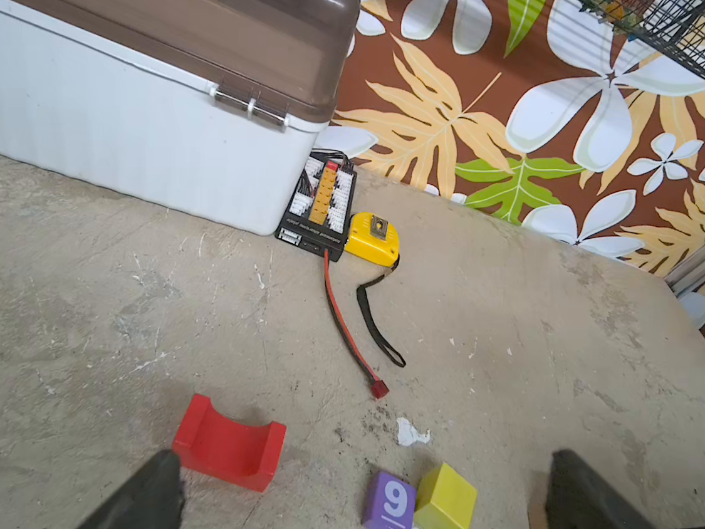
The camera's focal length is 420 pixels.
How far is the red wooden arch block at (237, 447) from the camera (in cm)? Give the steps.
Actual span ≈ 6.0 cm
Edges: (180, 426), (278, 462)
Apparent span = √((278 − 180)² + (462 − 426)²) = 104 px
Depth = focal length × actual span / apparent span = 420 × 6.0 / 104 = 24.2 cm
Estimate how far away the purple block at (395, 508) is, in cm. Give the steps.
Actual span ≈ 3.2 cm
Edges: (367, 503), (413, 511)
Apparent span = √((413 − 367)² + (511 − 503)²) = 47 px
Depth = focal length × actual span / apparent span = 420 × 3.2 / 47 = 28.6 cm
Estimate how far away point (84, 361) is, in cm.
27.0
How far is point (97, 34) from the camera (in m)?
0.271
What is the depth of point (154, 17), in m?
0.271
